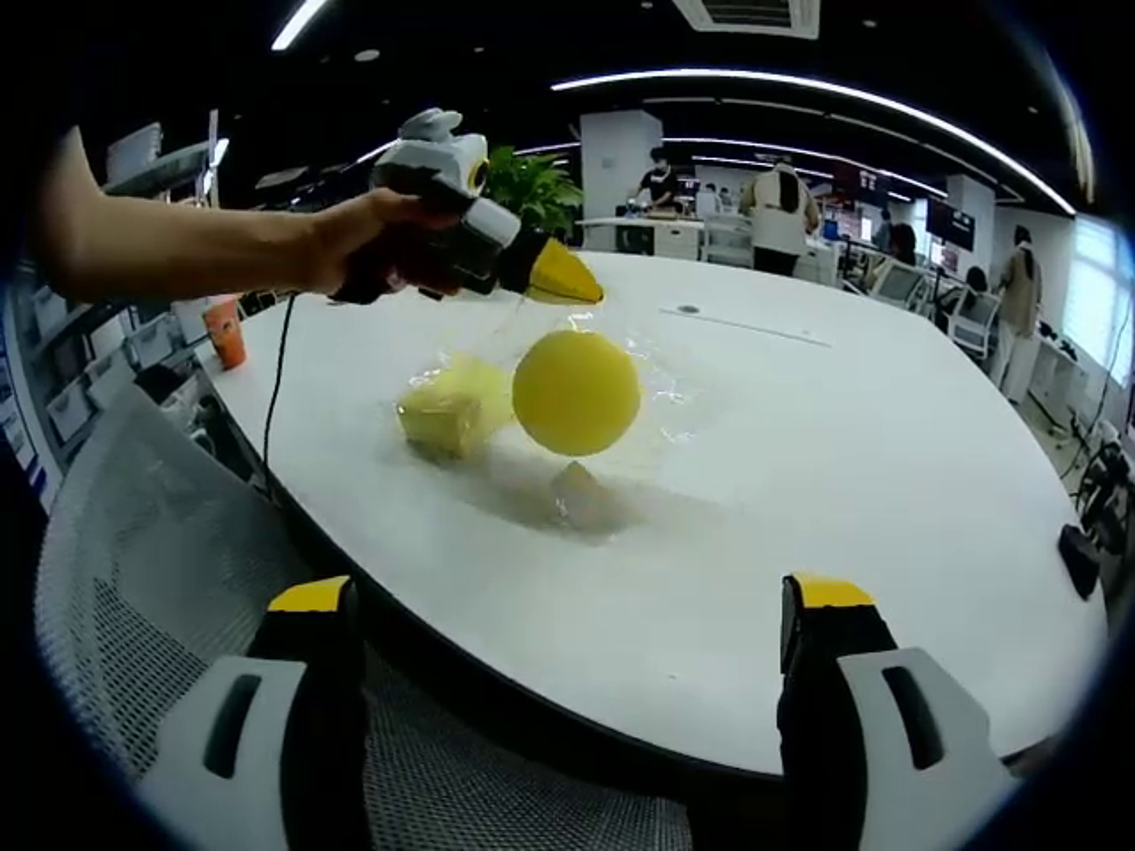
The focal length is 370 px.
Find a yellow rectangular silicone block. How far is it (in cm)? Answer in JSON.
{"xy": [463, 406], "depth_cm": 29.3}
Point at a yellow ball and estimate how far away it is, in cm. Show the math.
Pixel: (573, 382)
Endpoints: (522, 358), (627, 428)
Span in pixels = sqrt((627 - 522)^2 + (428 - 358)^2) = 126 px
Actual span: about 7.9 cm
Depth = focal length * actual span / span in pixels = 370 * 7.9 / 126 = 23.2 cm
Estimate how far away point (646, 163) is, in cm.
448.3
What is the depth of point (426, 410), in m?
0.294
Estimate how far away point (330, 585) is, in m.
0.085
